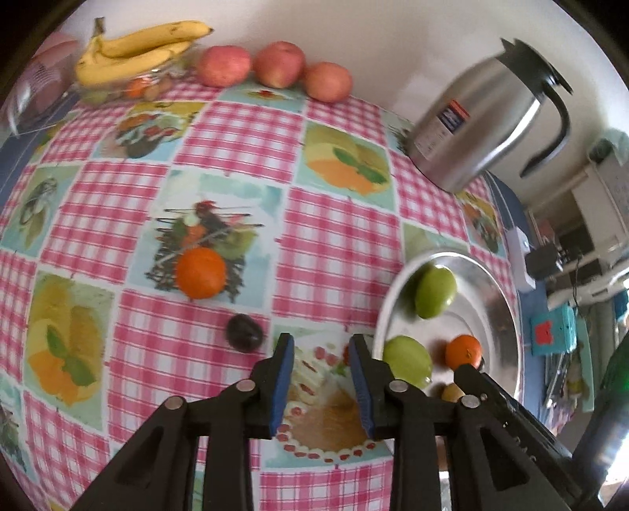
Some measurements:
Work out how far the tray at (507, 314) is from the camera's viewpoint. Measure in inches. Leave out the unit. 9.2
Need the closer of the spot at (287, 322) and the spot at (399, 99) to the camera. spot at (287, 322)
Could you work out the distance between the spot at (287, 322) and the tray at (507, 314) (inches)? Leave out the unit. 10.6
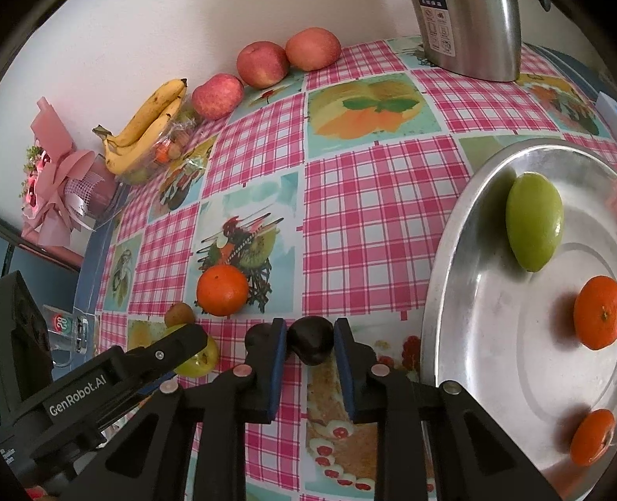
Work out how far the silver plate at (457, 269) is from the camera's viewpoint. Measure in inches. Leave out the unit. 3.7
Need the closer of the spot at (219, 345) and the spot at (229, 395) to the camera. spot at (229, 395)
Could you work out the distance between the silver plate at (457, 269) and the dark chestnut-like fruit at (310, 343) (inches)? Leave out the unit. 3.2
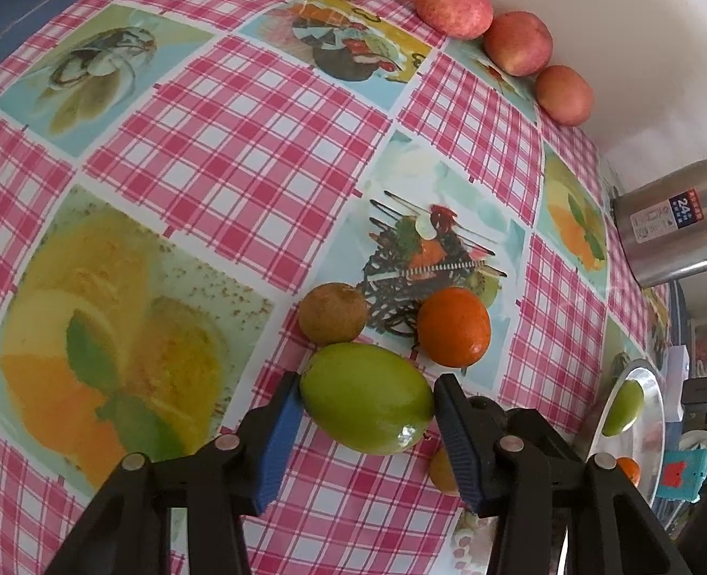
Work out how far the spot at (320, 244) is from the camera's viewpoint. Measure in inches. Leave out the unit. 5.8
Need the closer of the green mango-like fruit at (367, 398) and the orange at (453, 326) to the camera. green mango-like fruit
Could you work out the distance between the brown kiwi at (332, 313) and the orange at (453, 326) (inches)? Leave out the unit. 2.0
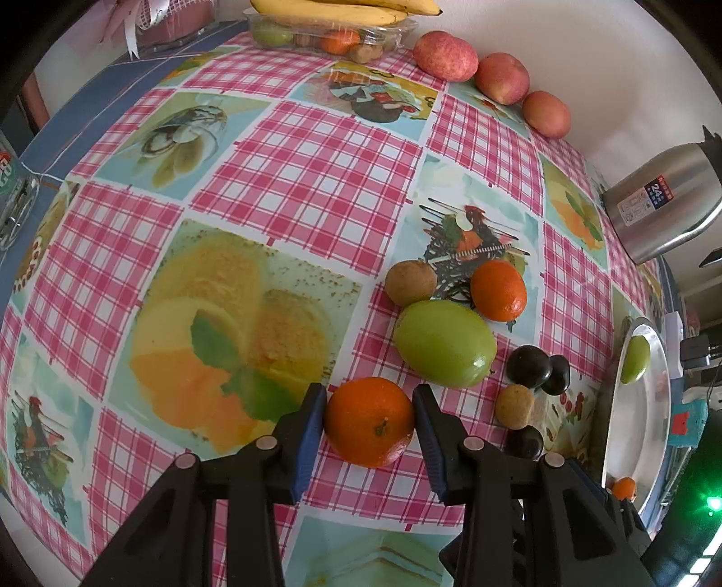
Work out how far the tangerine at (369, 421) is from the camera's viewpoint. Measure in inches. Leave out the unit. 4.0
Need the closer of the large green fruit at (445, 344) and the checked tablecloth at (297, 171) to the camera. large green fruit
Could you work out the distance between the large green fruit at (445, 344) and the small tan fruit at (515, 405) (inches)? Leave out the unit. 2.5
